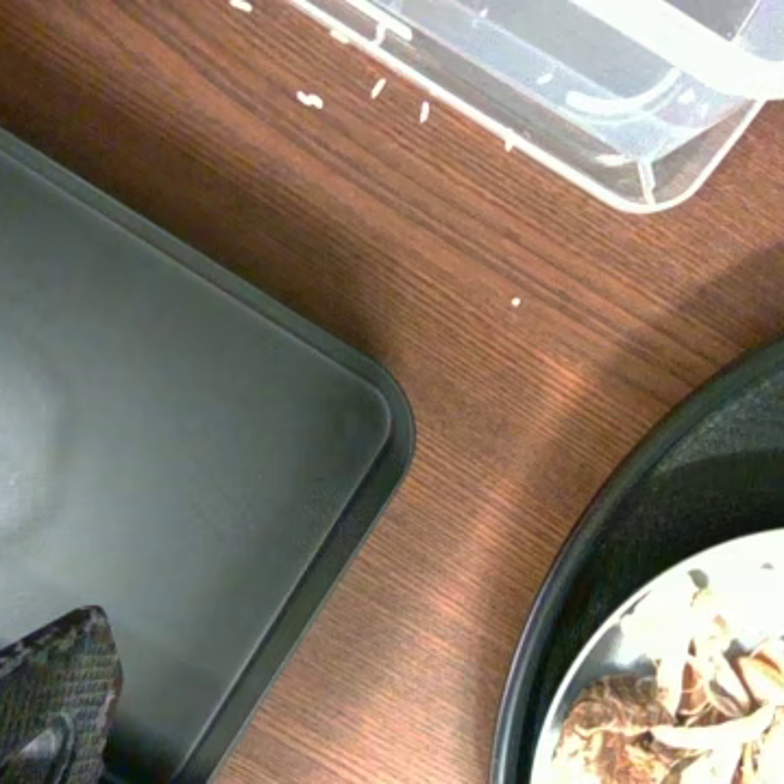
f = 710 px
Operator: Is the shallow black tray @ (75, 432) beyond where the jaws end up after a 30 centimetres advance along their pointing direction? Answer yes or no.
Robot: No
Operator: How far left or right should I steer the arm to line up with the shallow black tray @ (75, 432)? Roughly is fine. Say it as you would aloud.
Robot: Left: thirteen centimetres
